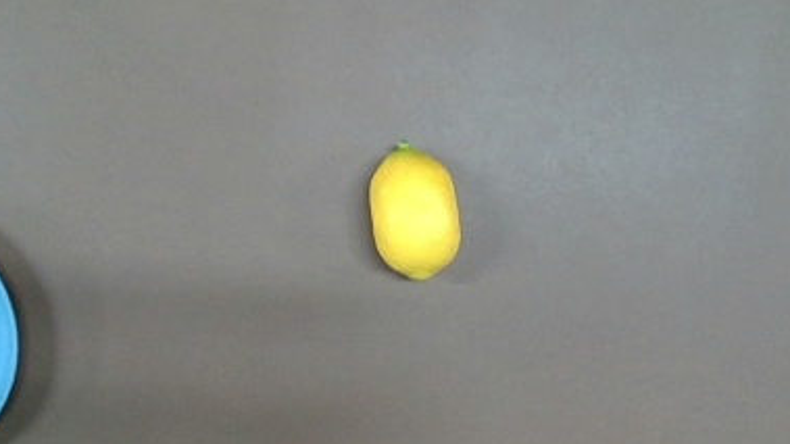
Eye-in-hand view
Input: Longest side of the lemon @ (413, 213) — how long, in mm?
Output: Around 96 millimeters.
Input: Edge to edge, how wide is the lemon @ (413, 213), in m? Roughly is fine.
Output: Around 0.06 meters.
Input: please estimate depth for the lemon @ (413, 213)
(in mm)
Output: Around 529 millimeters.
